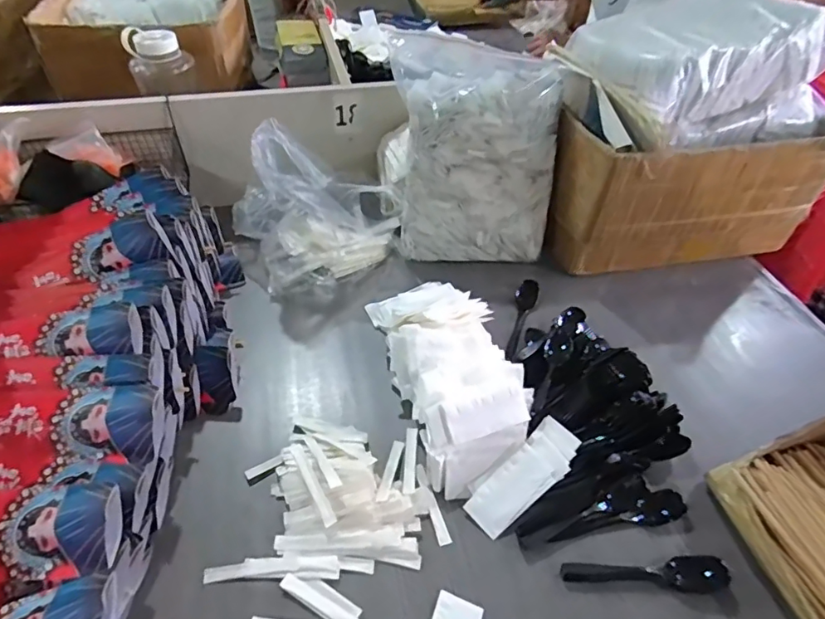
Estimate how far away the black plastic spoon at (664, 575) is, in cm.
50.2
